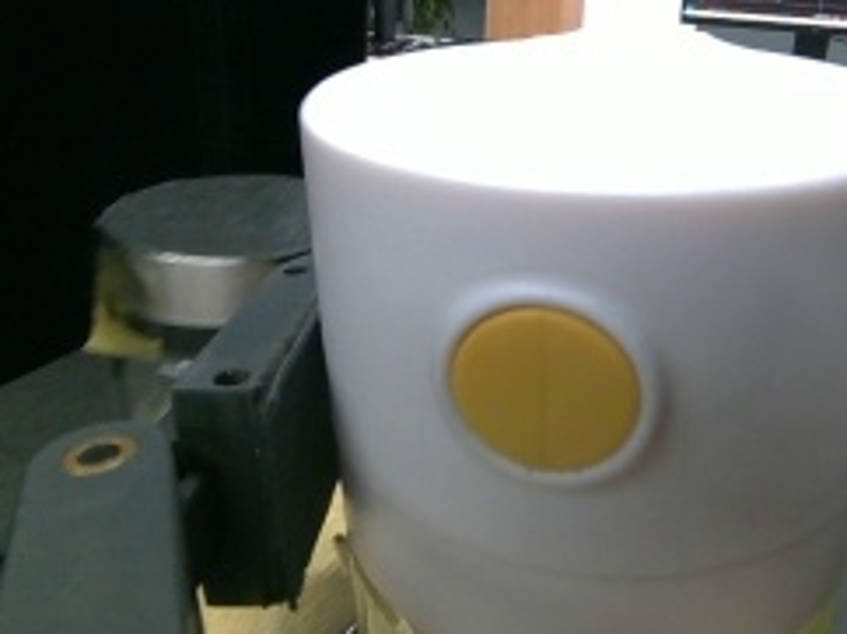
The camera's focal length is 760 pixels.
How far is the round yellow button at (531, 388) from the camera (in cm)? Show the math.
Real size ~ 1.2 cm
Edge pixels: (453, 388), (638, 388)
Size in pixels = 638 - 453 = 185 px
Distance = focal length * real size / size in pixels = 760 * 1.2 / 185 = 4.9 cm
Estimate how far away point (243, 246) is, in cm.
14.2
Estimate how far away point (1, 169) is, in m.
1.21
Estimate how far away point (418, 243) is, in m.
0.05
